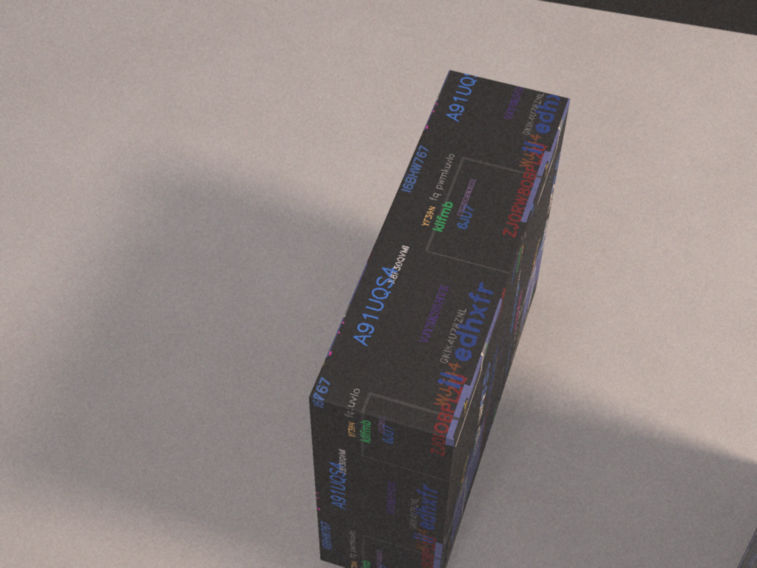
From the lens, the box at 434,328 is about 0.520 m away.
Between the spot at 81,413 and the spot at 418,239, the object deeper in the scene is the spot at 81,413.
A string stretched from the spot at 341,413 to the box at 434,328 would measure 0.053 m.
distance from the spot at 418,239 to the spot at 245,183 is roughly 0.248 m
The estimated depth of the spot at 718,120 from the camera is 0.805 m.
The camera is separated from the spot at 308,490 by 0.648 m.
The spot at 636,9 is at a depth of 2.027 m.
